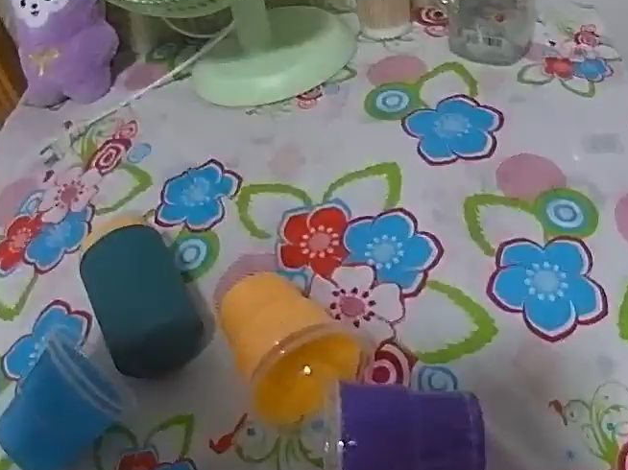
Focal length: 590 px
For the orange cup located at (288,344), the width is 5.9 centimeters.
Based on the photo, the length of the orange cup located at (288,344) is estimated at 9.0 centimeters.
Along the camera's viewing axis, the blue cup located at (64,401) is 30.8 centimeters out.
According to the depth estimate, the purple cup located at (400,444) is 27.7 centimeters from the camera.
